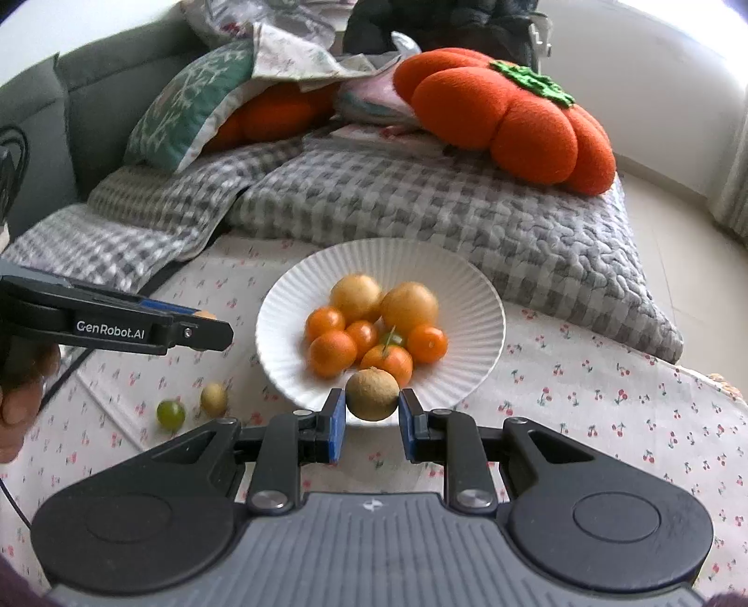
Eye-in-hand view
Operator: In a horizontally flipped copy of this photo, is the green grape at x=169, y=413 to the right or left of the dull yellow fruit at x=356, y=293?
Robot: right
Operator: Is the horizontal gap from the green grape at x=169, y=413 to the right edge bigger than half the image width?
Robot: yes
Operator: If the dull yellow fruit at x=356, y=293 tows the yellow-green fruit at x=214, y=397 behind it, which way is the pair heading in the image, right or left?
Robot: right
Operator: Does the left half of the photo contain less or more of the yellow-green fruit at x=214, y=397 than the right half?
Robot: more
